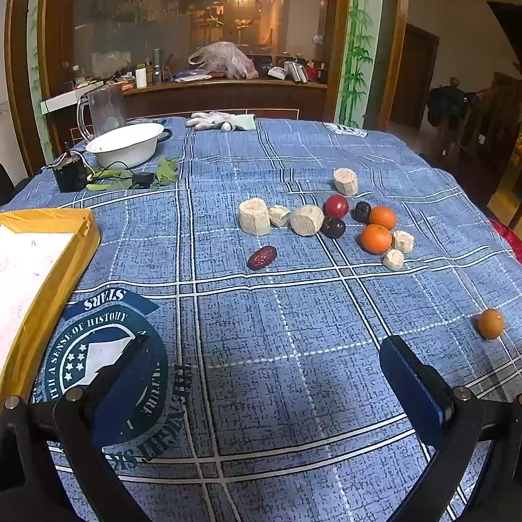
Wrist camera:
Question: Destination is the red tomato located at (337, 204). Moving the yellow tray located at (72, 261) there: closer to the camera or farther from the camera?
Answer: farther

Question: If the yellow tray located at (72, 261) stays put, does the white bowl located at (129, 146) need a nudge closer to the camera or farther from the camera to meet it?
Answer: closer

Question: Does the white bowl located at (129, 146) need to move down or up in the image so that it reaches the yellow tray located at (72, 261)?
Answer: down

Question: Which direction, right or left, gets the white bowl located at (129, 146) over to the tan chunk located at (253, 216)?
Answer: right

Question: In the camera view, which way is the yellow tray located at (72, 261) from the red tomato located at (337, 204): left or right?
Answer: left

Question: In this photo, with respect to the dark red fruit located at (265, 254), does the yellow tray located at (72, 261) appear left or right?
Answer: left

